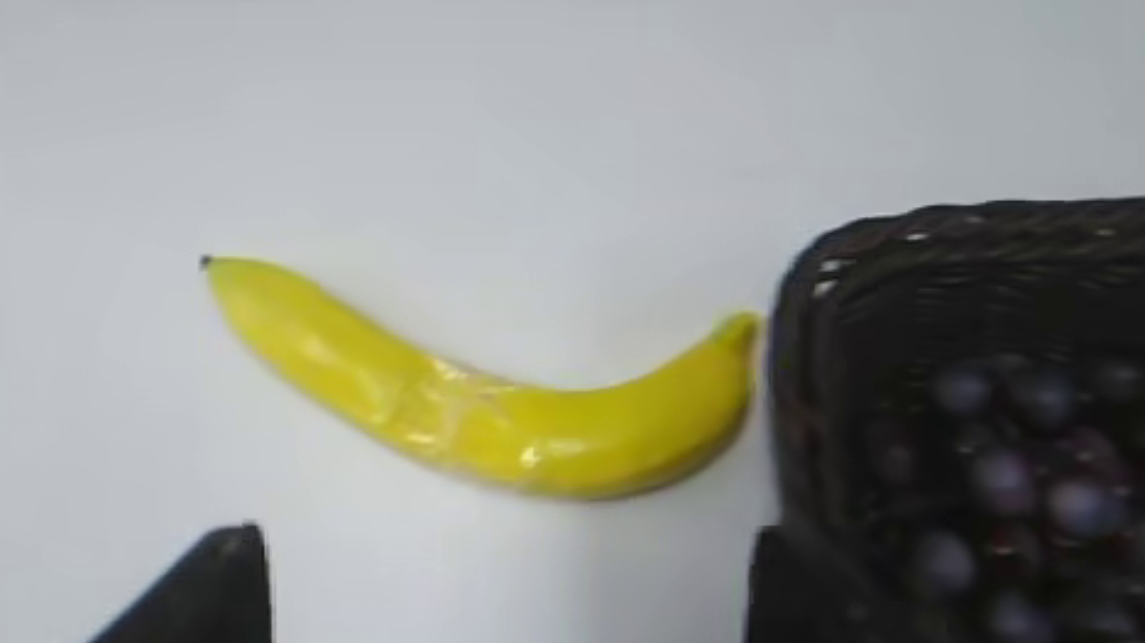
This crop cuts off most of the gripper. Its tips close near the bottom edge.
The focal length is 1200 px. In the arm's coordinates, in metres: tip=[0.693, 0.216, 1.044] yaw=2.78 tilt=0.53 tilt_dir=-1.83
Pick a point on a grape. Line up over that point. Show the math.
Grape: at (1053, 526)
Going straight down, the gripper lands at: (545, 532)
Offset right in the picture ≈ 0.154 m
Offset up in the picture ≈ 0.005 m
Picture right, in the arm's axes = (cos(yaw), sin(yaw)) = (cos(2.78), sin(2.78)) = (-0.935, 0.354)
Picture up, in the arm's axes = (-sin(yaw), cos(yaw)) = (-0.354, -0.935)
Move = offset right × picture right + offset up × picture up = 0.154 × (-0.935, 0.354) + 0.005 × (-0.354, -0.935) = (-0.146, 0.050) m
Target = tip + move = (0.693, 0.216) + (-0.146, 0.050) = (0.547, 0.266) m
Distance to move = √((-0.146)² + 0.050²) = 0.154 m
Lined up already (within 0.02 m)? 0.154 ≥ 0.02, so no
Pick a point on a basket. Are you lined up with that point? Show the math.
Basket: at (811, 292)
Going straight down, the gripper lands at: (545, 532)
Offset right in the picture ≈ 0.074 m
Offset up in the picture ≈ 0.068 m
Picture right, in the arm's axes = (cos(yaw), sin(yaw)) = (cos(2.78), sin(2.78)) = (-0.935, 0.354)
Picture up, in the arm's axes = (-sin(yaw), cos(yaw)) = (-0.354, -0.935)
Move = offset right × picture right + offset up × picture up = 0.074 × (-0.935, 0.354) + 0.068 × (-0.354, -0.935) = (-0.093, -0.037) m
Target = tip + move = (0.693, 0.216) + (-0.093, -0.037) = (0.600, 0.179) m
Distance to move = √((-0.093)² + (-0.037)²) = 0.100 m
Lined up (within 0.02 m)? 0.100 ≥ 0.02, so no
